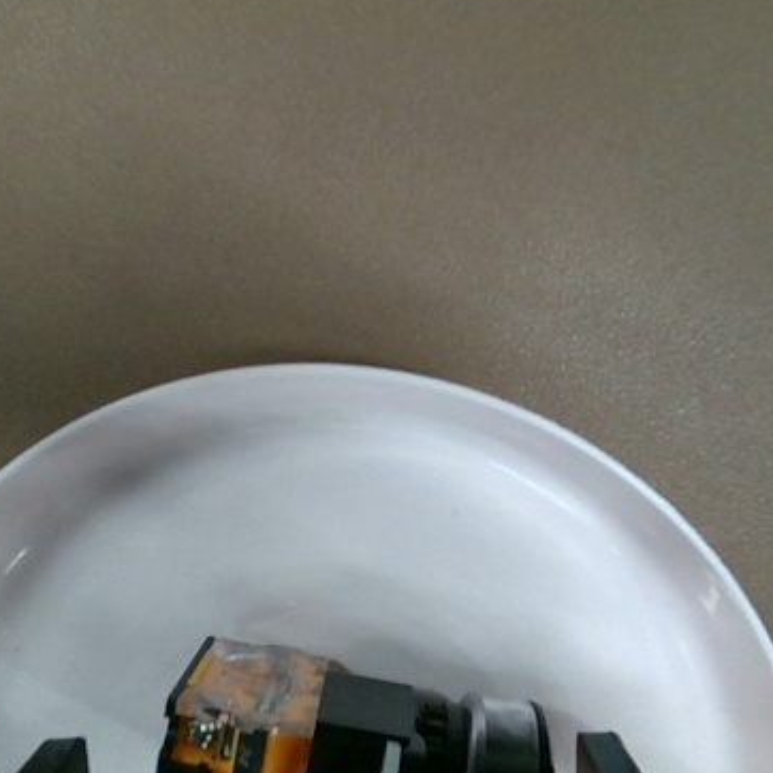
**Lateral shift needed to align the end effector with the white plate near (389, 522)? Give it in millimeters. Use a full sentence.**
The off-center distance of the white plate near (389, 522) from the gripper centerline is 11 mm right.

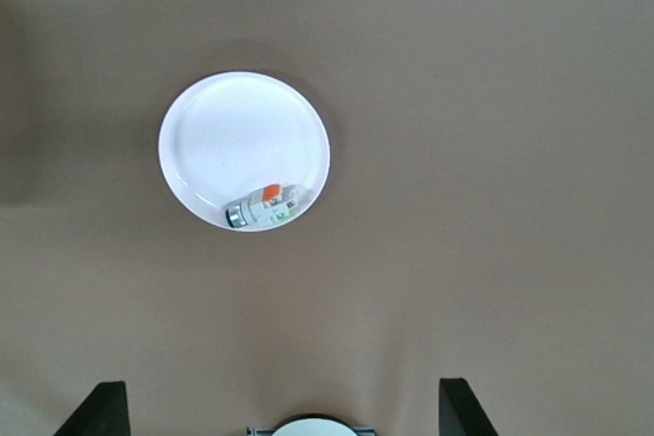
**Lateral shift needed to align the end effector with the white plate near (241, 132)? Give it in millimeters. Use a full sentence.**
The off-center distance of the white plate near (241, 132) from the gripper centerline is 69 mm left.

